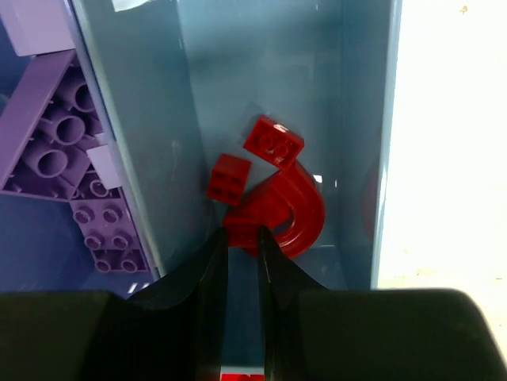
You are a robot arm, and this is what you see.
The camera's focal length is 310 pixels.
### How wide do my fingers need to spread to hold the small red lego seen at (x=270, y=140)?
I'd put it at 2.3 cm.

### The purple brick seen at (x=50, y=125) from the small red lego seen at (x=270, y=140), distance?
Around 8.7 cm.

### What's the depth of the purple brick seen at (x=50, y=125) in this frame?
Depth: 11.7 cm.

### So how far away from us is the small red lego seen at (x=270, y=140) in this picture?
It's 14.0 cm away.

